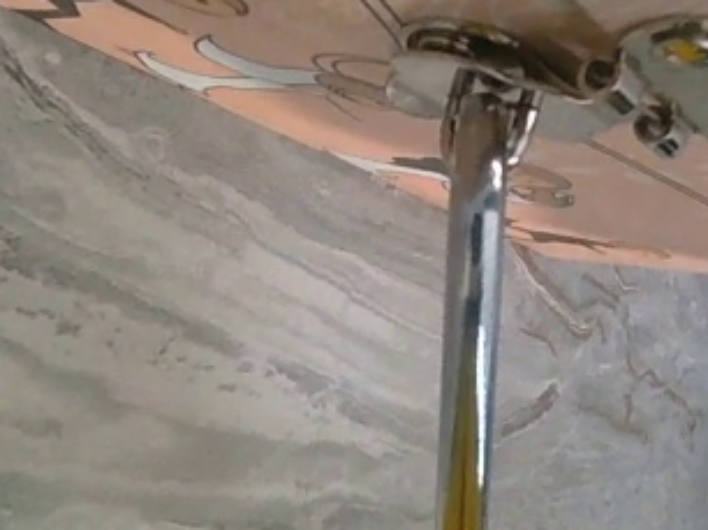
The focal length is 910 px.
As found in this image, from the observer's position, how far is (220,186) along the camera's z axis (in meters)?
0.131

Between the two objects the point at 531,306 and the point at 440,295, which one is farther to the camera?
the point at 531,306

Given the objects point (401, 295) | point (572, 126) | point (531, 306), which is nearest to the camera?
point (572, 126)

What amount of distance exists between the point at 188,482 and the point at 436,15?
82 mm

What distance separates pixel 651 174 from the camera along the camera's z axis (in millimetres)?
103

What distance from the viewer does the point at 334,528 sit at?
15.6 centimetres

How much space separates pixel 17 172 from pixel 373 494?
8.6 cm

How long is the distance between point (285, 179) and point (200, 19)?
4.8 centimetres

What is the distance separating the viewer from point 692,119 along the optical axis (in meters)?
0.082

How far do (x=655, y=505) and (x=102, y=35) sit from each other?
219 mm

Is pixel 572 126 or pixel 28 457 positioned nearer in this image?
pixel 572 126

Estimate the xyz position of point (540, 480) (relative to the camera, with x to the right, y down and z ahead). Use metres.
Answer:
(0.044, 0.050, 0.208)

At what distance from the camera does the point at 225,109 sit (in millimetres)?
130

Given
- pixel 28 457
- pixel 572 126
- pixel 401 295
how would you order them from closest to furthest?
pixel 572 126, pixel 28 457, pixel 401 295

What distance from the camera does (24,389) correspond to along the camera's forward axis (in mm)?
111

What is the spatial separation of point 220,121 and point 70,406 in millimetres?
43

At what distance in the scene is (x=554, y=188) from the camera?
0.398ft

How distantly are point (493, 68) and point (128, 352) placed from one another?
0.219ft

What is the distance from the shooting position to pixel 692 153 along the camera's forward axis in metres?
0.093

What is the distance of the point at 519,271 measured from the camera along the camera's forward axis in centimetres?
19.3

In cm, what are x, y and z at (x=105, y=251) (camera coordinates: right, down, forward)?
(-3.1, -0.2, 11.8)

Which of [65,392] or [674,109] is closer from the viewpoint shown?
[674,109]

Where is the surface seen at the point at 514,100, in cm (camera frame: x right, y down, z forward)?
(1.4, -1.5, 8.0)
